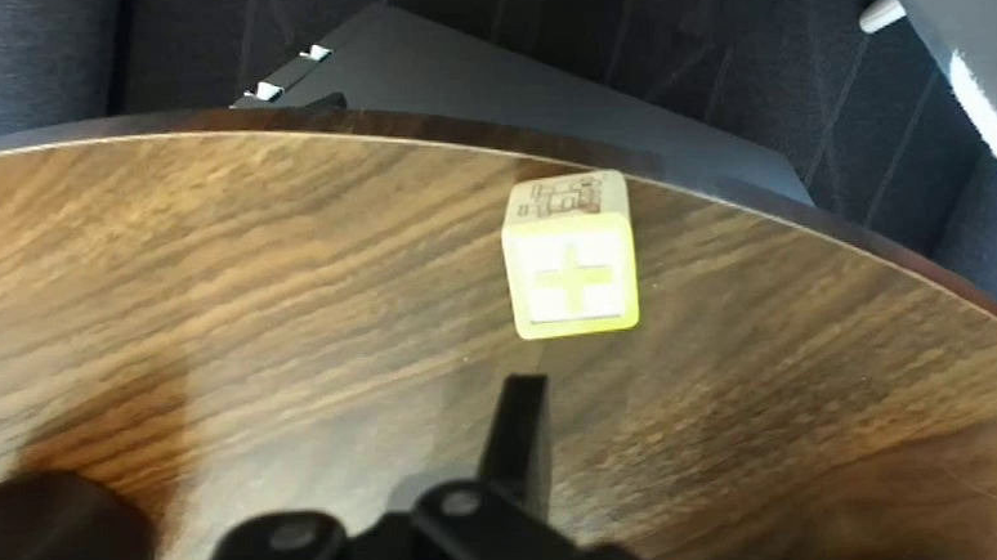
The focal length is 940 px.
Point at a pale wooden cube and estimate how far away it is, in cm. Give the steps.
Location: (569, 249)
Edges: (559, 177), (579, 334)
Span in pixels = √((579 - 559)² + (334 - 177)²) = 158 px
Physical span ≈ 4.0 cm
Distance from the camera = focal length · physical span / span in pixels = 940 · 4.0 / 158 = 23.8 cm
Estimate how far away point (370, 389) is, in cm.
26.9
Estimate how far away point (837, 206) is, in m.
1.364
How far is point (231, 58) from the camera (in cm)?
125.8
